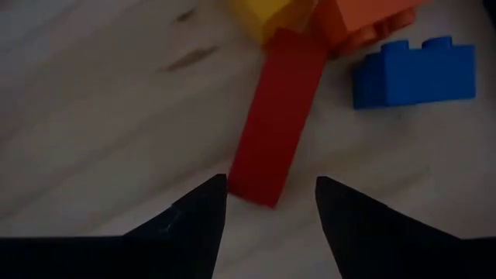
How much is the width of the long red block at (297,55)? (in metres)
Approx. 0.024 metres

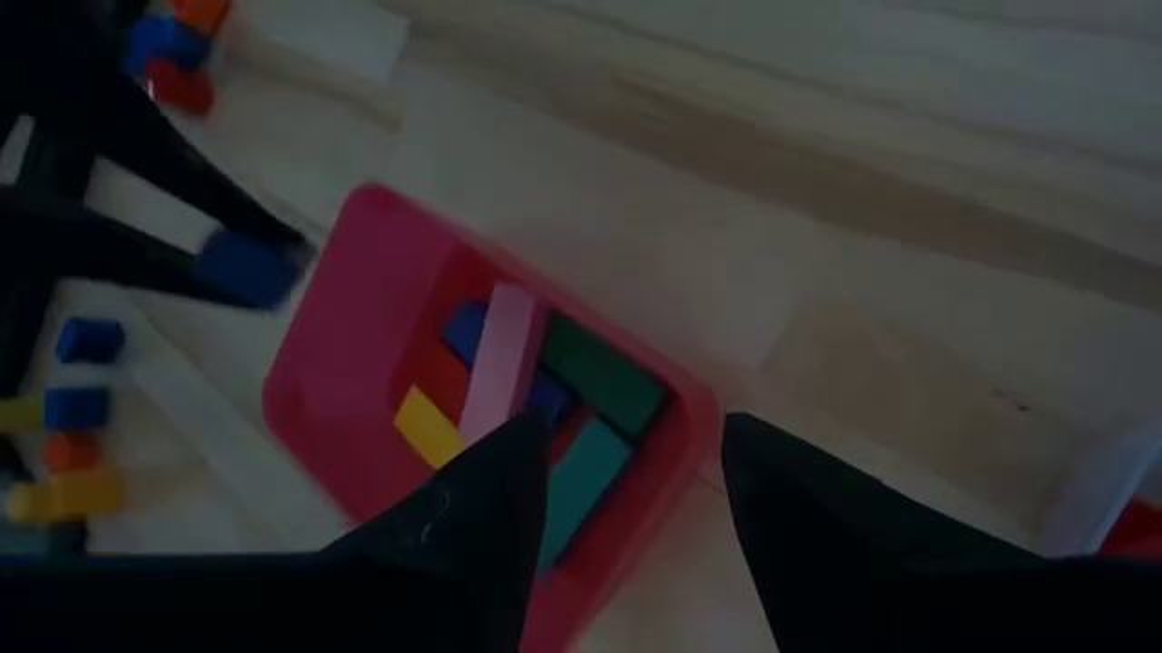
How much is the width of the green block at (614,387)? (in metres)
Approx. 0.026 metres

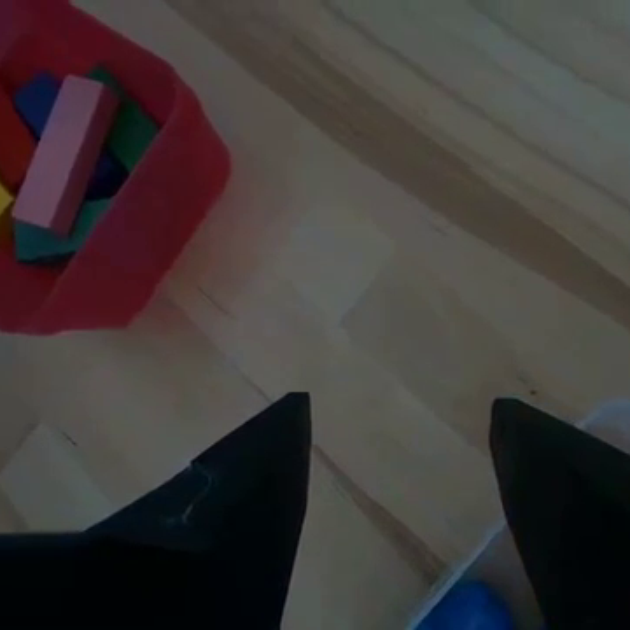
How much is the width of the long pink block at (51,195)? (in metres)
Approx. 0.027 metres

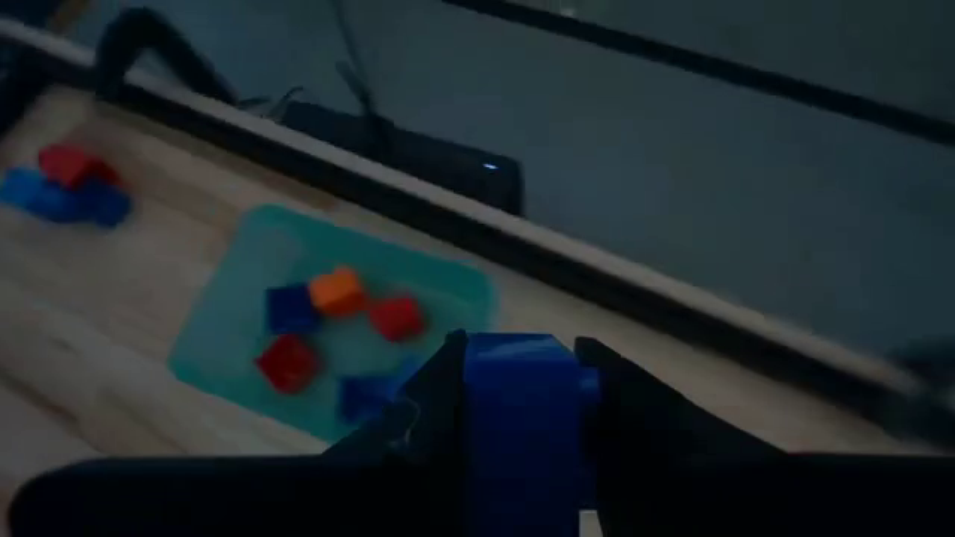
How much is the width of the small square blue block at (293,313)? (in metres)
Approx. 0.034 metres

